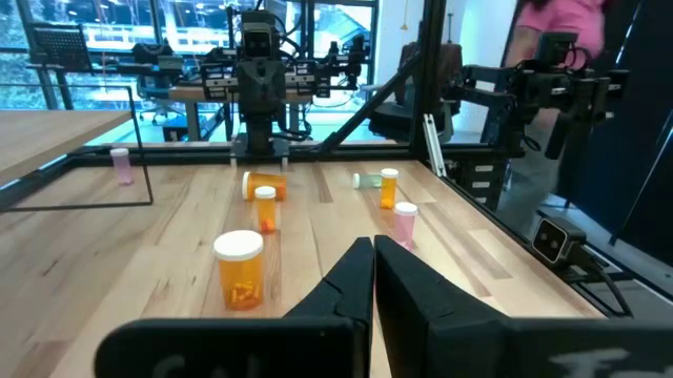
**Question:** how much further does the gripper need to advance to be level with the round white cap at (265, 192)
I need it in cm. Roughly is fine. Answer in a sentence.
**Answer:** Along the tool axis, the round white cap at (265, 192) sits beyond the tool tip by 32 cm.

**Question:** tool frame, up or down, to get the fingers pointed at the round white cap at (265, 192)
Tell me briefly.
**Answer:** Move down.

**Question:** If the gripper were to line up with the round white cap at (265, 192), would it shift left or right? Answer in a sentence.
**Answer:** With the gripper as reference, the round white cap at (265, 192) sits to the left.

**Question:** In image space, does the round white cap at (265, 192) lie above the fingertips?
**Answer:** Yes.

